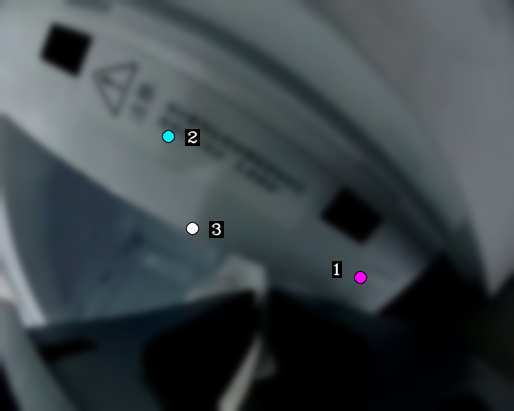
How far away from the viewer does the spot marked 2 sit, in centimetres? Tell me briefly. 4.0 cm from the camera.
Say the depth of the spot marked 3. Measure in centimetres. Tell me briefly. Looks like 5.3 cm.
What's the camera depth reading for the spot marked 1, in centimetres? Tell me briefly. Approximately 6.7 cm.
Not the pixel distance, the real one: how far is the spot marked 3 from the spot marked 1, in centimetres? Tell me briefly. About 6.9 cm apart.
